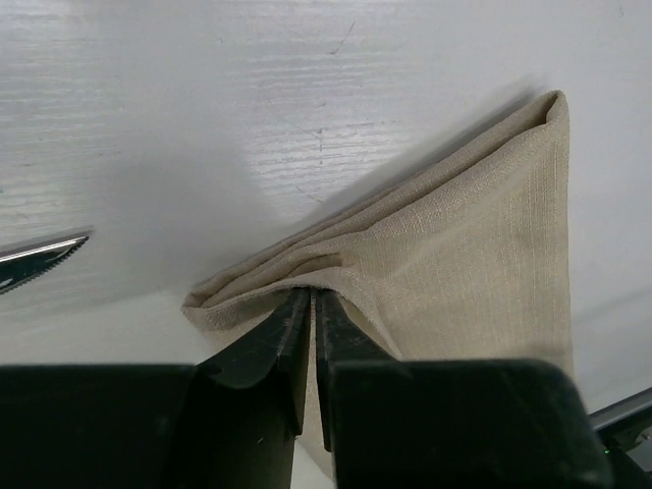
Distance of the spot at (364, 173) from the lens? (in centimeters) Answer in a sentence. It's roughly 15.7 cm from the lens.
Depth of the spot at (251, 220) from the viewer? (in centimeters) Tell me briefly. Roughly 15.0 cm from the viewpoint.
Find the depth of the spot at (403, 65). (in centimeters) Tell me briefly. Roughly 14.0 cm.
Depth reading at the spot at (102, 210)? (in centimeters) Tell me briefly. Looks like 12.8 cm.
Give the depth of the spot at (554, 163) relative to the camera. (in centimeters) Answer in a sentence. The camera is 17.9 cm from the spot at (554, 163).
Let me know how far beyond the spot at (263, 350) the spot at (192, 209) sits along the viewing direction. (in centimeters) Tell me briefly. Something like 5.3 cm.
What's the 3D distance the spot at (102, 210) to the spot at (192, 209)? (in centimeters) Tell me briefly. About 2.8 cm apart.
